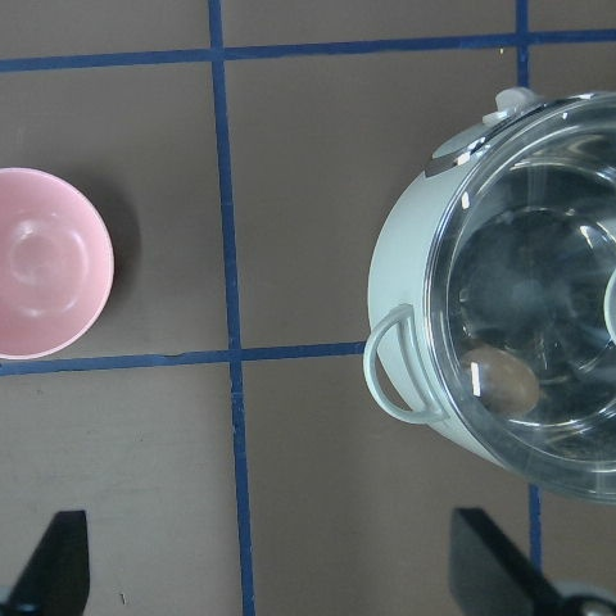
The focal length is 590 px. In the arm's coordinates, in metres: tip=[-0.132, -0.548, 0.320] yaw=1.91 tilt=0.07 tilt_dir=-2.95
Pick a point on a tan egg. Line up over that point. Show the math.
Tan egg: pixel (504, 384)
Going straight down, the gripper lands at: (230, 368)
Gap right in the picture ≈ 0.189 m
Gap up in the picture ≈ -0.003 m
Picture right, in the arm's axes = (cos(yaw), sin(yaw)) = (cos(1.91), sin(1.91)) = (-0.333, 0.943)
Picture up, in the arm's axes = (-sin(yaw), cos(yaw)) = (-0.943, -0.333)
Move = gap right × picture right + gap up × picture up = 0.189 × (-0.333, 0.943) + (-0.003) × (-0.943, -0.333) = (-0.060, 0.179) m
Goal = tip + move = (-0.132, -0.548) + (-0.060, 0.179) = (-0.192, -0.369) m
Length of the move = √((-0.060)² + 0.179²) = 0.189 m
Lined up already (within 0.02 m)? 0.189 ≥ 0.02, so no
